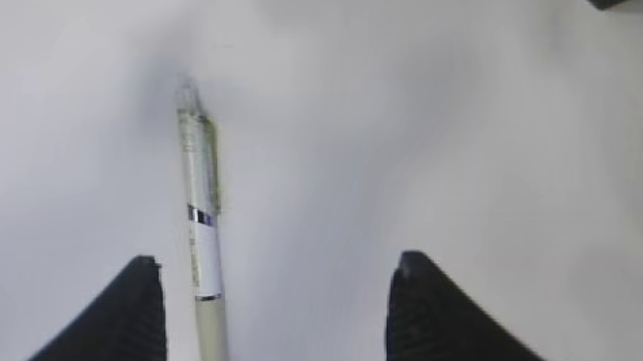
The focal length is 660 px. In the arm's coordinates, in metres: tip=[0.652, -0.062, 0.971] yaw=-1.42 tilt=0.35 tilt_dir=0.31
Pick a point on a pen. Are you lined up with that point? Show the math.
Pen: pixel (197, 130)
Spot straight below the gripper: (288, 155)
Gap right in the image: about -0.041 m
Gap up in the image: about 0.012 m
Image right, in the arm's axes = (cos(yaw), sin(yaw)) = (cos(-1.42), sin(-1.42)) = (0.150, -0.989)
Image up, in the arm's axes = (-sin(yaw), cos(yaw)) = (0.989, 0.150)
Move = gap right * image right + gap up * image up = -0.041 * (0.150, -0.989) + 0.012 * (0.989, 0.150) = (0.006, 0.042) m
Target = tip + move = (0.652, -0.062) + (0.006, 0.042) = (0.658, -0.020) m
Length of the move = sqrt(0.006^2 + 0.042^2) = 0.042 m
Lined up (within 0.02 m)? 0.042 >= 0.02, so no
